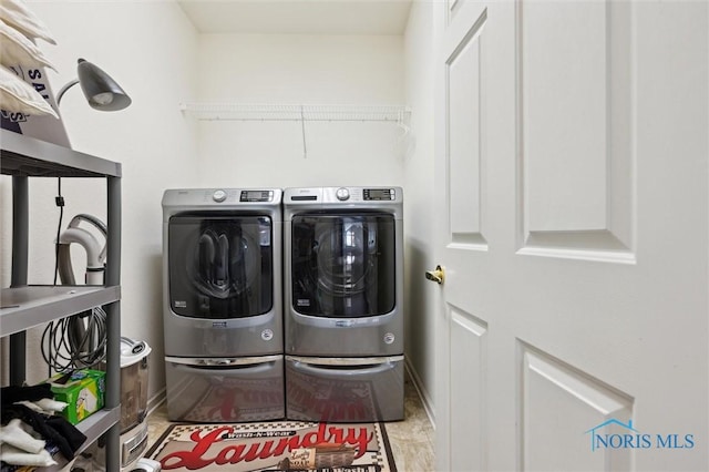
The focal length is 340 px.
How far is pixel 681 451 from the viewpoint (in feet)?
1.26

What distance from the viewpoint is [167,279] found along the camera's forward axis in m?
1.82

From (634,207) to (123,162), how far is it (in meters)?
2.01

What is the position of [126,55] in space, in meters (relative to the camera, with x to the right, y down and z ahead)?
(-1.17, -0.92, 1.77)

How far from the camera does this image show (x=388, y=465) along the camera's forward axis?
1.48 meters

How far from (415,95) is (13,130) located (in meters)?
1.97

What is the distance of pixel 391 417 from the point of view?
1.81 m

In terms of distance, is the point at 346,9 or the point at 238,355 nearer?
the point at 238,355

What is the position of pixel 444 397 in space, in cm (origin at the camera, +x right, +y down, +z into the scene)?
(27, 49, 104)

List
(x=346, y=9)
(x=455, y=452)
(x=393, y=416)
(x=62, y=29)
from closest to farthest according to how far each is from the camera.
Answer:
1. (x=455, y=452)
2. (x=62, y=29)
3. (x=393, y=416)
4. (x=346, y=9)

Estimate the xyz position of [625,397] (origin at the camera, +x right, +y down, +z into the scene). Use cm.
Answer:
(36, 21, 46)

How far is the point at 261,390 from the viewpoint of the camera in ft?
6.01

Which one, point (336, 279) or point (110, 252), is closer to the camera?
point (110, 252)

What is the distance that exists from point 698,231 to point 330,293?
1572 millimetres

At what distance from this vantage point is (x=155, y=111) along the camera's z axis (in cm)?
202

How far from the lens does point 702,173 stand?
36 centimetres

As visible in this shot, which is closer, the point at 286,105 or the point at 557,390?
the point at 557,390

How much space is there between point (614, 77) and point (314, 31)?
254 cm

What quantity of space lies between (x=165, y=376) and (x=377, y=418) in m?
1.24

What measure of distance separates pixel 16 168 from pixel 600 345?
142cm

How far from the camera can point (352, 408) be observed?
1.80 metres

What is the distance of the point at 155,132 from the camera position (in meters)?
2.01

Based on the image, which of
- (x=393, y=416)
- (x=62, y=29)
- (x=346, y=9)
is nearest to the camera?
(x=62, y=29)
